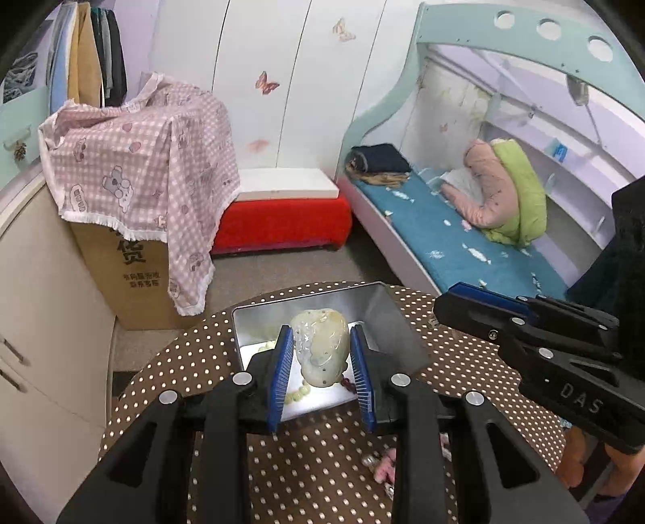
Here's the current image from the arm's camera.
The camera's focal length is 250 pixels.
What's the camera depth reading for pixel (291, 256) in m? Digits only.
=> 1.41
What's the z-distance of pixel (505, 129) from the camera in m? Digits only.
=> 1.29
Looking at this photo, is pixel (520, 268) or pixel (479, 205) farther from where the picture was taken?
=> pixel (479, 205)
